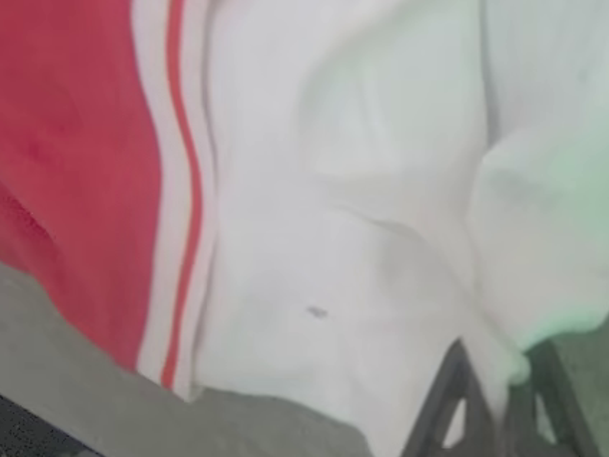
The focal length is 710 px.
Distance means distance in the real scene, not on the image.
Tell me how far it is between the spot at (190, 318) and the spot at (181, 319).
0.002 m
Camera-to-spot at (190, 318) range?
0.161 m
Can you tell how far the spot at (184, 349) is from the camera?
0.164 m
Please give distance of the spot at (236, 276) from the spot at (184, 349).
0.022 m
